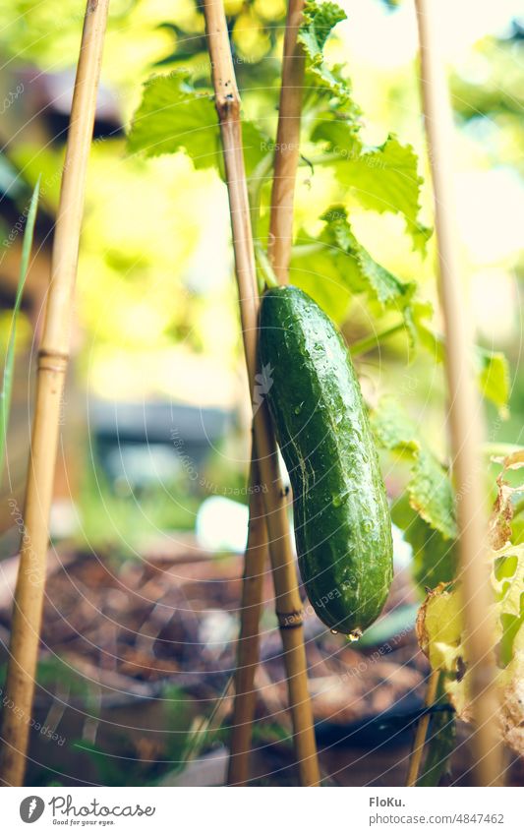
width across the cucumber seen at column 326, row 460 (m) = 0.04
camera range to the green leaf seen at column 422, row 469 (m) = 0.53
